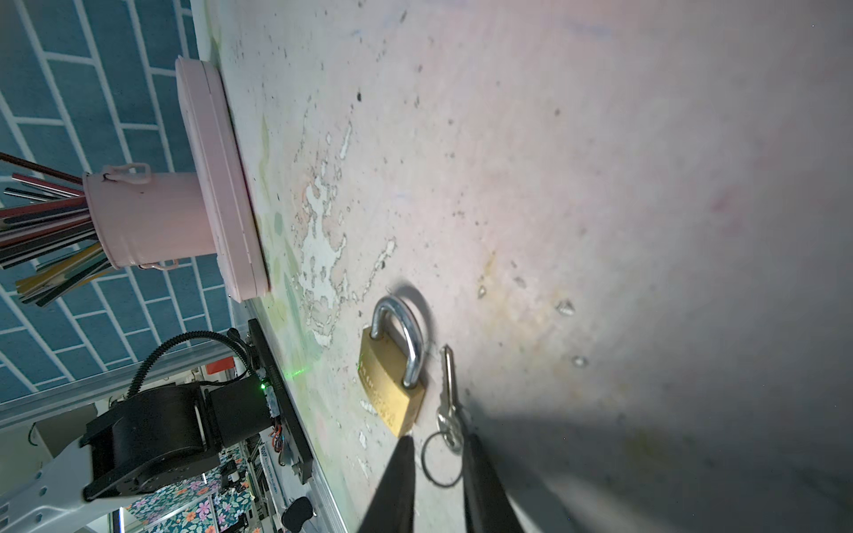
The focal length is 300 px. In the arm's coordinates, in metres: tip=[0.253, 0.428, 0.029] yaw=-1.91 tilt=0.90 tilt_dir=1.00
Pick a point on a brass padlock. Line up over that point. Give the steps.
Brass padlock: at (390, 392)
Where the gripper would land: (456, 432)
Error right in the image ≈ -0.027 m
Error up in the image ≈ 0.003 m
Image right, in the arm's axes = (cos(yaw), sin(yaw)) = (cos(-1.91), sin(-1.91)) = (-0.333, -0.943)
Image up, in the arm's axes = (-sin(yaw), cos(yaw)) = (0.943, -0.333)
Move = error right × image right + error up × image up = -0.027 × (-0.333, -0.943) + 0.003 × (0.943, -0.333) = (0.012, 0.024) m
Goal = tip + move = (0.253, 0.428) + (0.012, 0.024) = (0.265, 0.452) m
Length of the move = √(0.012² + 0.024²) = 0.027 m
Already lined up (within 0.02 m)? 0.027 ≥ 0.02, so no
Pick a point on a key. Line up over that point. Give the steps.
Key: at (447, 369)
Where the gripper would land: (456, 432)
Error right in the image ≈ -0.005 m
Error up in the image ≈ 0.020 m
Image right, in the arm's axes = (cos(yaw), sin(yaw)) = (cos(-1.91), sin(-1.91)) = (-0.333, -0.943)
Image up, in the arm's axes = (-sin(yaw), cos(yaw)) = (0.943, -0.333)
Move = error right × image right + error up × image up = -0.005 × (-0.333, -0.943) + 0.020 × (0.943, -0.333) = (0.021, -0.002) m
Goal = tip + move = (0.253, 0.428) + (0.021, -0.002) = (0.274, 0.426) m
Length of the move = √(0.021² + (-0.002)²) = 0.021 m
Already lined up (within 0.02 m)? 0.021 ≥ 0.02, so no
